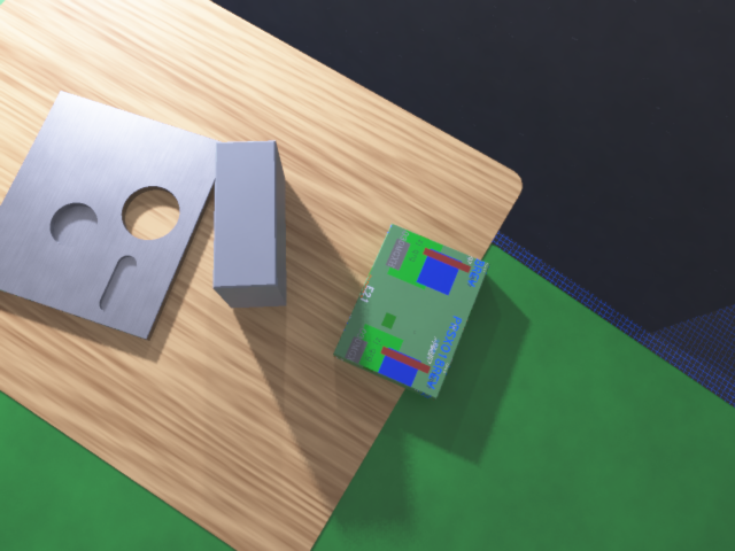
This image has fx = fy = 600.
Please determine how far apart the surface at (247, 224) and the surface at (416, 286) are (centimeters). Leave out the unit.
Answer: 15
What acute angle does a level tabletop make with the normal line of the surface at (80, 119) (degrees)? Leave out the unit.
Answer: 90
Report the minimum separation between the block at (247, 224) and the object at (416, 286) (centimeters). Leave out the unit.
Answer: 6
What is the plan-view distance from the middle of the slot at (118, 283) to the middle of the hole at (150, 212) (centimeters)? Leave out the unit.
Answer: 7
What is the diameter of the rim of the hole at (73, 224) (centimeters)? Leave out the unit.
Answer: 4
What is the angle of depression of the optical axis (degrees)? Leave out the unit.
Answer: 75
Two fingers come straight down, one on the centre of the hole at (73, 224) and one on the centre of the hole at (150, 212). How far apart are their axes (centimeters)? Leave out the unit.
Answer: 7
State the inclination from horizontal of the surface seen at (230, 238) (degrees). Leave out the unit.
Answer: 0
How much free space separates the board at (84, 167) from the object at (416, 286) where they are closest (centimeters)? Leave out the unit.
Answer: 16
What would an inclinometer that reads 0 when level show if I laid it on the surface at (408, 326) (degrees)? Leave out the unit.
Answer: 0
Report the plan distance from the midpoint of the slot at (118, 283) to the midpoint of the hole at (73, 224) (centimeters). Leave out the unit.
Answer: 7
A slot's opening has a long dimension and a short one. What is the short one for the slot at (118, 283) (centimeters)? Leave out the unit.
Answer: 2
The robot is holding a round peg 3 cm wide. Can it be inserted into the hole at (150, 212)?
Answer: Yep.
